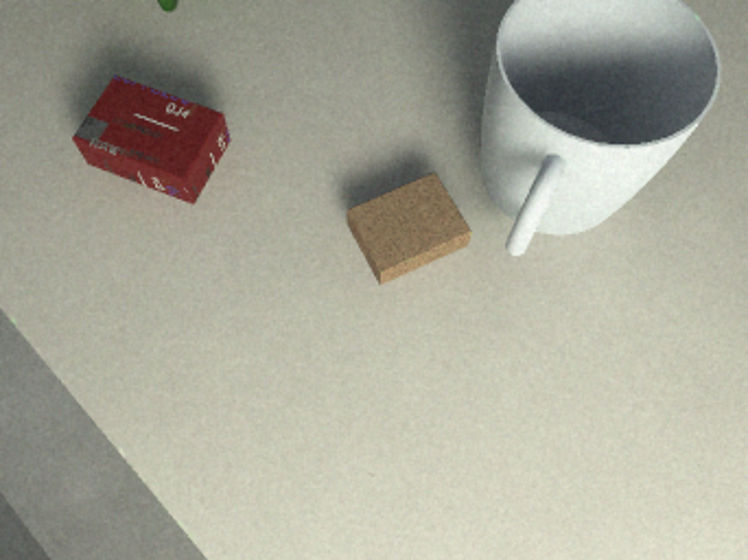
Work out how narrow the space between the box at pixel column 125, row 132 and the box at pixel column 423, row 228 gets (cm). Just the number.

8.2

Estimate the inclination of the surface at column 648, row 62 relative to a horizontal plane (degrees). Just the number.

86

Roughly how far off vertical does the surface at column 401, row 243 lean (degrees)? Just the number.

90

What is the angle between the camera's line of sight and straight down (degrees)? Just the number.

22

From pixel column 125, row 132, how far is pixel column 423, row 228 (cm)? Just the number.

16.7

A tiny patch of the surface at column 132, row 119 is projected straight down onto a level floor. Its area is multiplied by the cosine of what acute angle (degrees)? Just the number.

0

